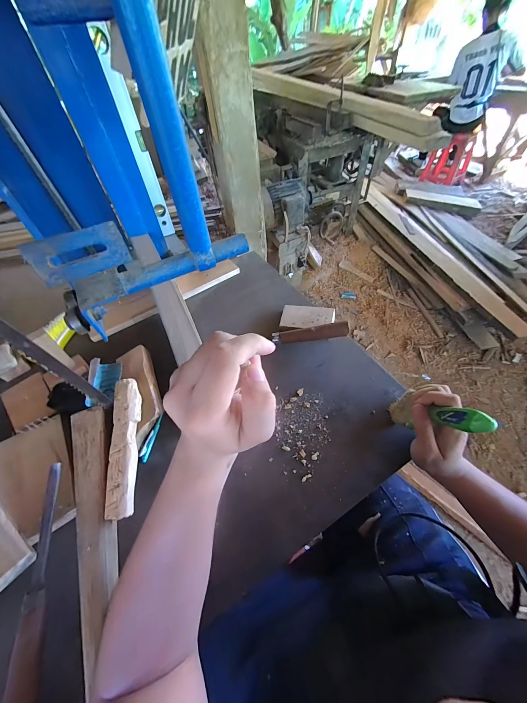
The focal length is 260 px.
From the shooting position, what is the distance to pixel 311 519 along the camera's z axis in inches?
13.91

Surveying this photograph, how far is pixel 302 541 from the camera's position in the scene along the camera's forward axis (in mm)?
342

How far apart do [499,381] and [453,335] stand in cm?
30.3

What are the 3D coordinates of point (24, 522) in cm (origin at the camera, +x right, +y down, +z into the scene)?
(-32.6, 23.3, 34.8)

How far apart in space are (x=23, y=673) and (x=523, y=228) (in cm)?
276.4

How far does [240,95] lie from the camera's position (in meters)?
0.797

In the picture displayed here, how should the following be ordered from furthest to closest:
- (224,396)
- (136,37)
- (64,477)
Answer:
1. (64,477)
2. (136,37)
3. (224,396)

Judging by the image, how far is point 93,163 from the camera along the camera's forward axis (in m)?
0.587

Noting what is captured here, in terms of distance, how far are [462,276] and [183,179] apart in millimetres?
1679

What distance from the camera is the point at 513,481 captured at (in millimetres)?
1000

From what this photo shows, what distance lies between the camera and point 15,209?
547 millimetres

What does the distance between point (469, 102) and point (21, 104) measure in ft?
8.353

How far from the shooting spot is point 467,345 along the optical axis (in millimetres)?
1359

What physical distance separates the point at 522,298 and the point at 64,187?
2239 millimetres

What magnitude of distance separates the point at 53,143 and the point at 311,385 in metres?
0.755

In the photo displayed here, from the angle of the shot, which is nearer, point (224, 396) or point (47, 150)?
point (224, 396)

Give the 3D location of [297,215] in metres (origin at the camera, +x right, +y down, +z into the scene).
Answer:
(0.170, -0.671, 1.265)

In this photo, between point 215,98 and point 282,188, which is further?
point 282,188

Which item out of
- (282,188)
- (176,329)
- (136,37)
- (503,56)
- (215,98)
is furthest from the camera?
(503,56)

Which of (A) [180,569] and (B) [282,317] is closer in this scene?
(A) [180,569]

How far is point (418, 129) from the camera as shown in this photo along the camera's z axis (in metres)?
1.048

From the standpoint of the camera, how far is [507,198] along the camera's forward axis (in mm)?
1955

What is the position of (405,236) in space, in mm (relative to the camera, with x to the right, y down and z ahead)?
(918, -743, 1651)
